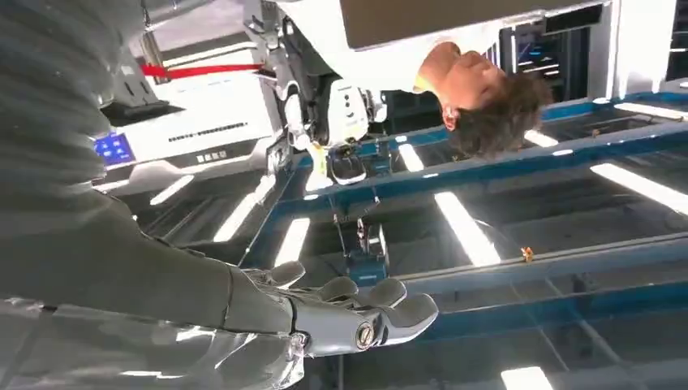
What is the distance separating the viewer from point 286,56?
204.6cm

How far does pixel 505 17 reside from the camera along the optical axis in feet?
0.75

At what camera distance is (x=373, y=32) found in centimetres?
23.7

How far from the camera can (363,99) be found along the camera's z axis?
2.31 m
